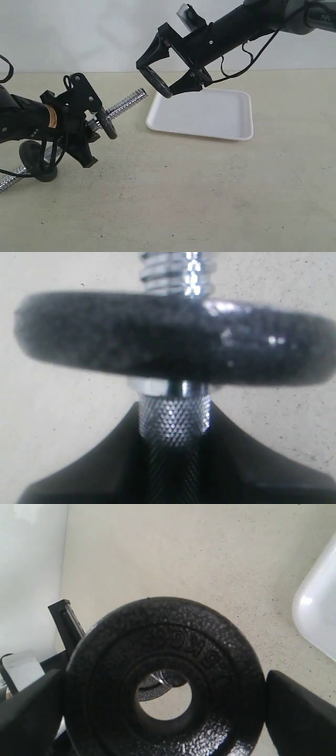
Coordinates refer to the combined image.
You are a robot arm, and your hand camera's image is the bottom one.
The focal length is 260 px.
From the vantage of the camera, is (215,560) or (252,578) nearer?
(252,578)

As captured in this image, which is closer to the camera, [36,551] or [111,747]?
[111,747]

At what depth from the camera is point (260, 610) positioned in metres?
0.265

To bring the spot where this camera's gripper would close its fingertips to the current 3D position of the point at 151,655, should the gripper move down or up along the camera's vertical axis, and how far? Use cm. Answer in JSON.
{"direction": "up", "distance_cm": 1.8}

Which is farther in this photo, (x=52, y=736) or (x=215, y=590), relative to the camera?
(x=215, y=590)

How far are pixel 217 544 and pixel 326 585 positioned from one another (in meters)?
0.135

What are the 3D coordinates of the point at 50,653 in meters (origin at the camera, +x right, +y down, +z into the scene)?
(-0.390, 0.117, 0.871)

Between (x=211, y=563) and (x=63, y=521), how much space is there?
1.801 feet

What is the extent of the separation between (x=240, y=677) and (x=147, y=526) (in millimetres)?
384

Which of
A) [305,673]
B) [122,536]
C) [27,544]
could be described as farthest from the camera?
[27,544]

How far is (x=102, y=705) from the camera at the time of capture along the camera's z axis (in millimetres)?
94

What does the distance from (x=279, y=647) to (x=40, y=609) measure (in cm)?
71.6

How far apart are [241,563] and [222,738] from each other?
0.246 meters

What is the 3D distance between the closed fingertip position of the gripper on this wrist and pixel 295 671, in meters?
0.166

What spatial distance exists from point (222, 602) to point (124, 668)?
0.748 feet

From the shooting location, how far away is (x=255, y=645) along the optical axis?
10.62 inches

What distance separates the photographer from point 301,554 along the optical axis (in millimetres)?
235

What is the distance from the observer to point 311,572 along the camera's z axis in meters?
0.224

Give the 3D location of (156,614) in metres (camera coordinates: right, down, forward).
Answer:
(-0.004, -0.002, 0.094)

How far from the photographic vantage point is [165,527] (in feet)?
1.290

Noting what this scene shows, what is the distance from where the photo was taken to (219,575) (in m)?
0.308

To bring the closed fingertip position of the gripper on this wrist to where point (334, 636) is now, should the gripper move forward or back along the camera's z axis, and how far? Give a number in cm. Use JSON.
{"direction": "forward", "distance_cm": 9.0}

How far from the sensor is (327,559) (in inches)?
8.33

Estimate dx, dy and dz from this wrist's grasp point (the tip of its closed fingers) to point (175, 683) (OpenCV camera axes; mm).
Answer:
(4, -6, -16)

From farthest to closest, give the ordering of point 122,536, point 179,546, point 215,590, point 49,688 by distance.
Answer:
1. point 122,536
2. point 179,546
3. point 215,590
4. point 49,688

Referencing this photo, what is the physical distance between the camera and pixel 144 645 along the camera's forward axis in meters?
0.094

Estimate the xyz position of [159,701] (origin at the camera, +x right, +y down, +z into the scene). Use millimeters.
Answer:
(-3, 28, 88)
